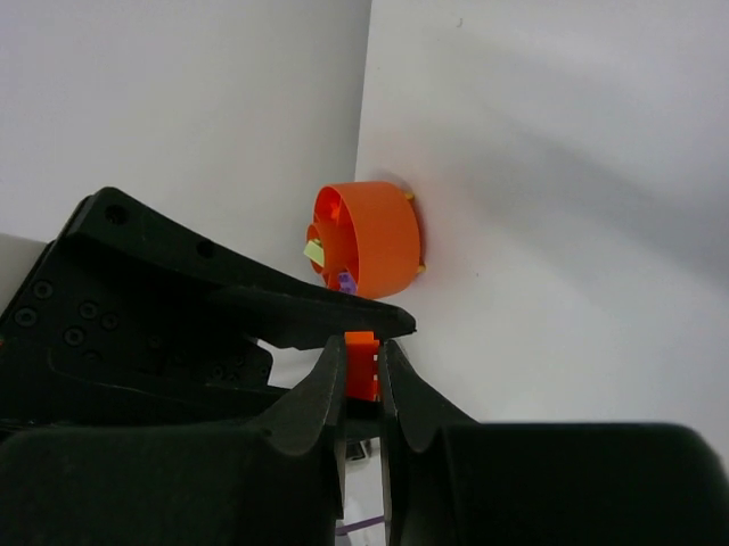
Input: Let me know the depth of the small orange lego near 360,365. Use mm.
Output: 141 millimeters.
Input: Find the depth of the orange bowl near 371,239. Use mm.
Output: 487 millimeters.
Input: How distant is the orange bowl near 371,239 from the small orange lego near 360,365? Use mm.
Output: 353 millimeters.
Input: What's the camera depth reading for the spot at 436,198? Use mm.
Output: 498 millimeters.
